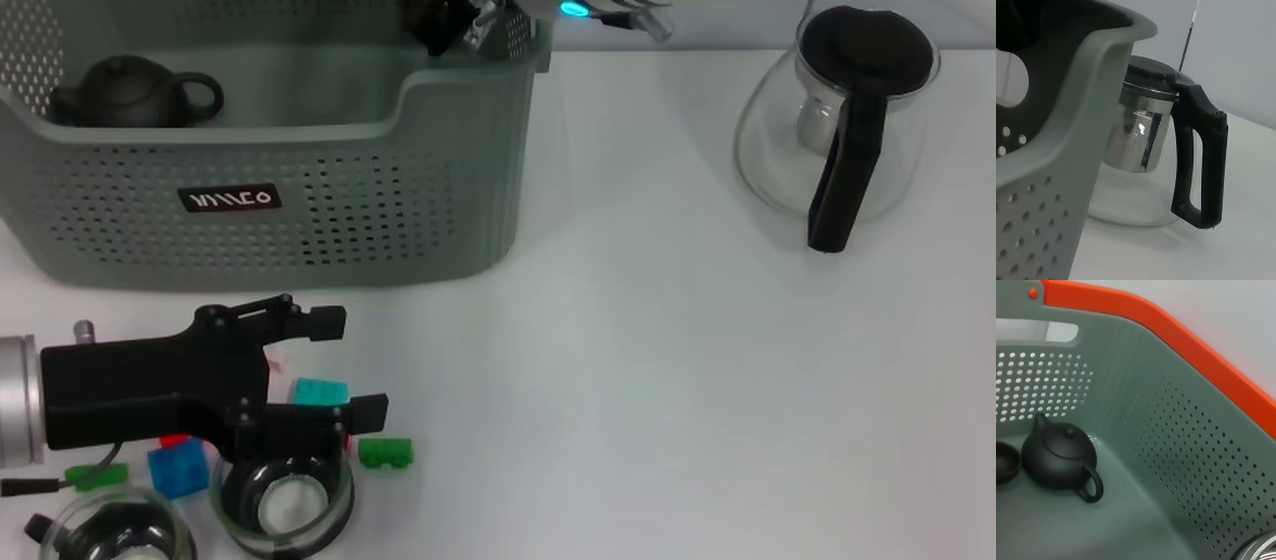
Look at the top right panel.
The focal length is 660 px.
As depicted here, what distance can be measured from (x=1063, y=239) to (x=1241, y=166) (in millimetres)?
470

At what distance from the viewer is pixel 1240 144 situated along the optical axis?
30.88 inches

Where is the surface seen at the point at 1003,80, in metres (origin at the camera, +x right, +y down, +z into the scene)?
(-0.121, -0.054, 0.624)

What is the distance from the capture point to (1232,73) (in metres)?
0.91

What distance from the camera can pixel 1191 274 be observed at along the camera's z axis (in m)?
0.47

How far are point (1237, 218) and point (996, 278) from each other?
38.2cm

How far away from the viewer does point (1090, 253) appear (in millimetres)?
473

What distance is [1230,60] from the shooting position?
0.91 m

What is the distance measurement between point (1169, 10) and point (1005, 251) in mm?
708

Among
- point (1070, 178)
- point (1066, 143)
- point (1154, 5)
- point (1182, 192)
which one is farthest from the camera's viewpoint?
point (1154, 5)

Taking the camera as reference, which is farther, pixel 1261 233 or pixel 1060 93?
pixel 1261 233

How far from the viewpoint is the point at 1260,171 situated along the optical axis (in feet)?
2.34

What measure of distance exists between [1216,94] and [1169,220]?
1.401 feet

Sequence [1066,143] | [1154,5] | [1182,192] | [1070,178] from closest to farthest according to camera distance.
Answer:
[1066,143], [1070,178], [1182,192], [1154,5]

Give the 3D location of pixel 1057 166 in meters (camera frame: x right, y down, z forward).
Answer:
(-0.027, 0.009, 0.234)

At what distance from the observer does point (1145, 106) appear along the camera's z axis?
48.9 cm

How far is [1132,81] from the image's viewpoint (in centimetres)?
48.4

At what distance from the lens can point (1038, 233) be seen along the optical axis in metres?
0.24

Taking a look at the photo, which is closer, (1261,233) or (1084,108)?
(1084,108)

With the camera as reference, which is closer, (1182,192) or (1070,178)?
(1070,178)

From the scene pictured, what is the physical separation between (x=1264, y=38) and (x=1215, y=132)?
1.450 ft

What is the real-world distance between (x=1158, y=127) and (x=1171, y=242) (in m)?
0.09

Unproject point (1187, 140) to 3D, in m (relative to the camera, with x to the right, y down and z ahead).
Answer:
(0.039, 0.000, 0.499)
